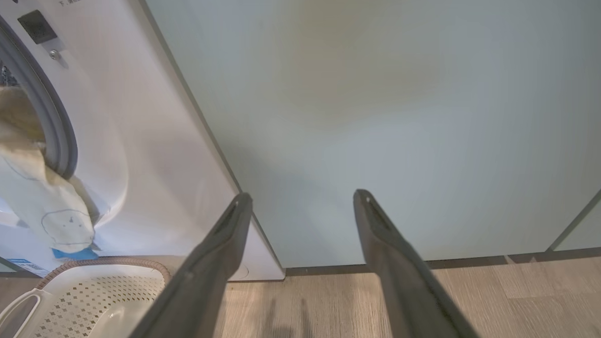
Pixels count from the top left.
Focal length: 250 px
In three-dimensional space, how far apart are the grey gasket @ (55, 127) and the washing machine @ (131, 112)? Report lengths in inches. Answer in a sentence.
Measured in 3D, the distance from the grey gasket @ (55, 127) to the washing machine @ (131, 112) is 4.7 inches.

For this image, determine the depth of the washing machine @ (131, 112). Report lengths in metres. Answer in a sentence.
The estimated depth of the washing machine @ (131, 112) from the camera is 0.224 metres.

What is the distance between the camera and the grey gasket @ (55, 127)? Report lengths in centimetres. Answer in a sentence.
The distance from the camera to the grey gasket @ (55, 127) is 26.2 centimetres.

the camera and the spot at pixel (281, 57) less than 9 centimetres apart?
no

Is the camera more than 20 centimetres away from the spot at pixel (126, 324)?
yes

